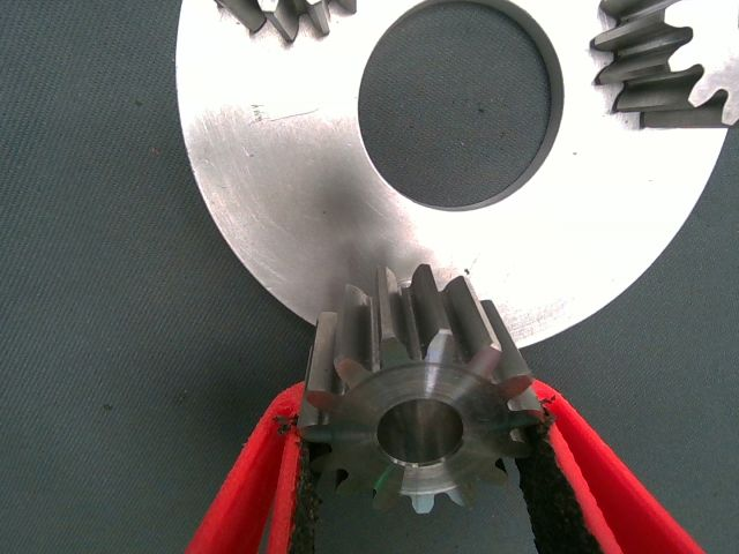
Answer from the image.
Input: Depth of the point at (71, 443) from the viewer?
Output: Depth: 6.0 in.
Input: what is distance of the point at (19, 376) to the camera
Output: Roughly 5.6 in from the viewpoint.
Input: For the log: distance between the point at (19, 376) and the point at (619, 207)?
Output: Just about 7.5 in.
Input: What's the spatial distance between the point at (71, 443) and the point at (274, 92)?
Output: Just about 5.3 in.
